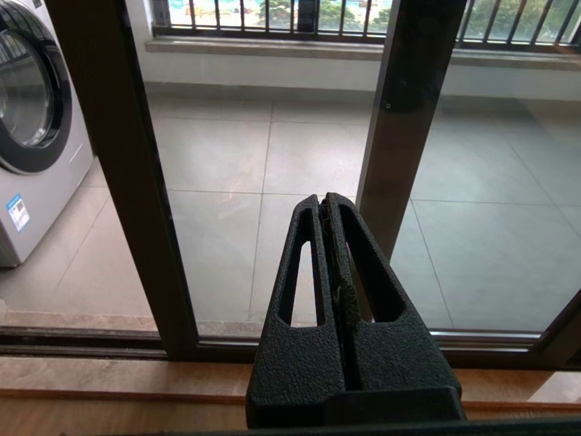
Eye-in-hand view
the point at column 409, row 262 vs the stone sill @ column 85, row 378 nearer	point at column 409, row 262
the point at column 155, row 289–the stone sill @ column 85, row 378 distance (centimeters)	36.1
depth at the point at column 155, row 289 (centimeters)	78.8
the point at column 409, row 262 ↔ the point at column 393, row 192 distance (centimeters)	18.4
